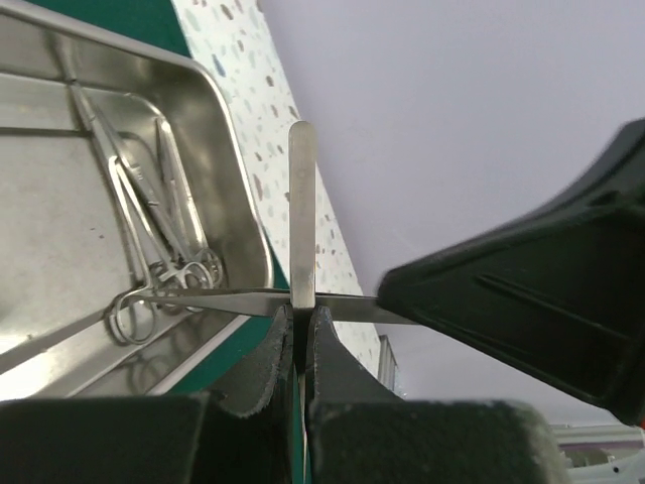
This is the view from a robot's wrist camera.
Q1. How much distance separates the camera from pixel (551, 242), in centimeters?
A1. Roughly 13.0 centimeters

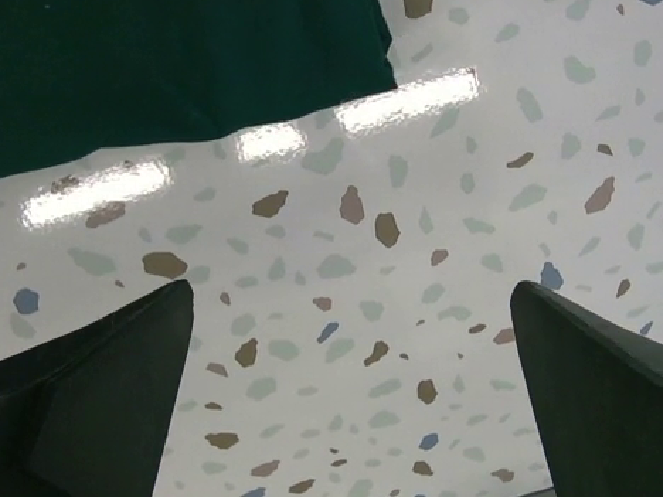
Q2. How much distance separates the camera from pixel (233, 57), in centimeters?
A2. Roughly 23.1 centimeters

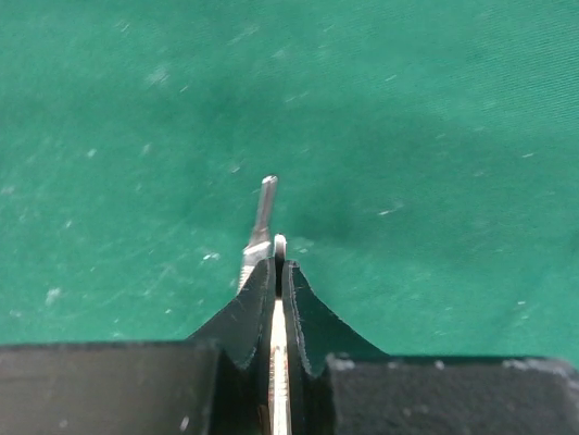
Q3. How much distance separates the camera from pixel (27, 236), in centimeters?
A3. Roughly 17.3 centimeters

